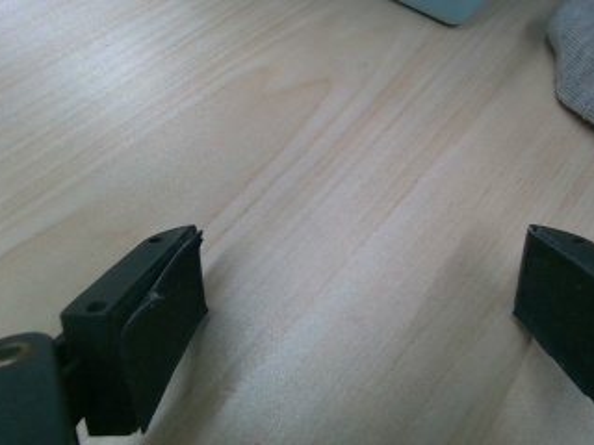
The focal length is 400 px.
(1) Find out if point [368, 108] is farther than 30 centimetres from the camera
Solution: no
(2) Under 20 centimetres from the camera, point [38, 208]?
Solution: yes
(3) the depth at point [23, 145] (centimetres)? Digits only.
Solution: 13.6
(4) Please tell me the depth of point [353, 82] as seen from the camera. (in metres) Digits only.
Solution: 0.142
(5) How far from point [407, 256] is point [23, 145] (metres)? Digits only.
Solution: 0.127
